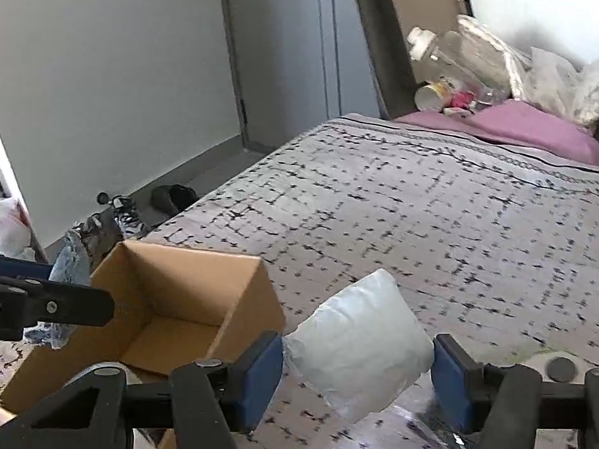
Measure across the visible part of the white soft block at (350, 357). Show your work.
Physical span ~ 3.8 cm
Endpoints: (315, 387), (409, 309)
Span in pixels = sqrt((409 - 315)**2 + (387 - 309)**2) = 122 px
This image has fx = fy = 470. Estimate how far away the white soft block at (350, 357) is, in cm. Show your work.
Distance = focal length * physical span / span in pixels = 470 * 3.8 / 122 = 14.6 cm
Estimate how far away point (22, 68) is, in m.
1.05
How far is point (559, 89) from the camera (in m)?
0.82
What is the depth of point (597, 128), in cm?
81.2
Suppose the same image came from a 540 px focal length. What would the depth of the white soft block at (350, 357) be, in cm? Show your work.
Distance = focal length * physical span / span in pixels = 540 * 3.8 / 122 = 16.8 cm
